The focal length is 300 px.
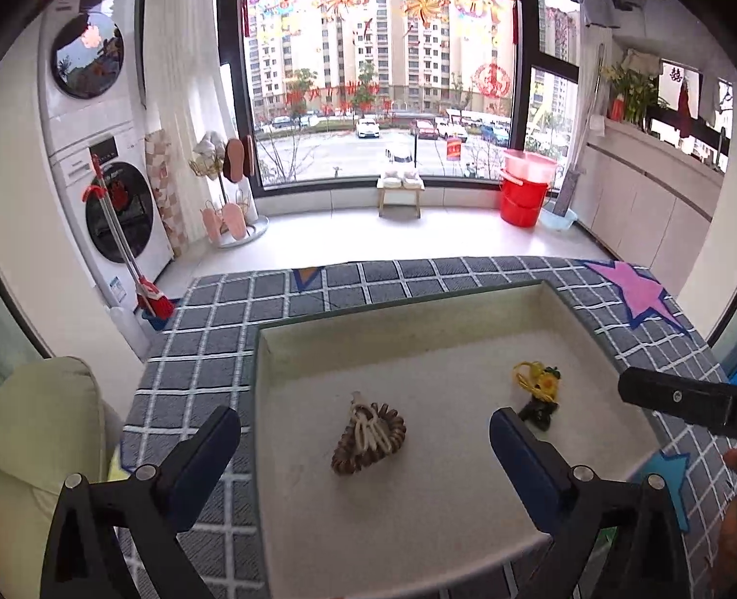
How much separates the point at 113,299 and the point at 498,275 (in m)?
1.411

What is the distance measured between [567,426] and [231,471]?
25.7 cm

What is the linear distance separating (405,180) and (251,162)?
34.40 inches

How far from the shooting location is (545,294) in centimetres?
27.4

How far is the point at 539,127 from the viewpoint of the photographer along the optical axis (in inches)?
61.57

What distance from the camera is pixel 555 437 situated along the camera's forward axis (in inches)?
6.99

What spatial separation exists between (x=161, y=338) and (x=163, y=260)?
4.811 ft

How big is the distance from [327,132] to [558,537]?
1961mm

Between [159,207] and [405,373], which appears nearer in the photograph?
[405,373]

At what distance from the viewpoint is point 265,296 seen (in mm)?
319

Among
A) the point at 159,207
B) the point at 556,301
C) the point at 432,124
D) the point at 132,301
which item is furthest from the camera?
the point at 432,124

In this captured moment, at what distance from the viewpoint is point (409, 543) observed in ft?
0.434

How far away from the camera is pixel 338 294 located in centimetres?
31.7

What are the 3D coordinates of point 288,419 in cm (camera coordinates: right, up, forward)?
(-5.9, -8.7, 20.2)

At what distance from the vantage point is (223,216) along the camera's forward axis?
147.1 cm

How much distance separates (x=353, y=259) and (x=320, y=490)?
50.50 inches

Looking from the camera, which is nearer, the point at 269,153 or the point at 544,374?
the point at 544,374

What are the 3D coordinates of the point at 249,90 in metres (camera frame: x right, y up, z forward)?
(-0.704, 1.283, 1.393)

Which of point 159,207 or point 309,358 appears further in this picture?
point 159,207

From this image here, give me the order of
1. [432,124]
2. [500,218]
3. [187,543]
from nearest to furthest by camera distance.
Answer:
1. [187,543]
2. [432,124]
3. [500,218]

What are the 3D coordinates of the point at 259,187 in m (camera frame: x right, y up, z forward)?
(-0.701, 0.736, 1.766)

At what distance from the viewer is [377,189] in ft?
5.568

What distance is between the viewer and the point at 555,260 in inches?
14.56
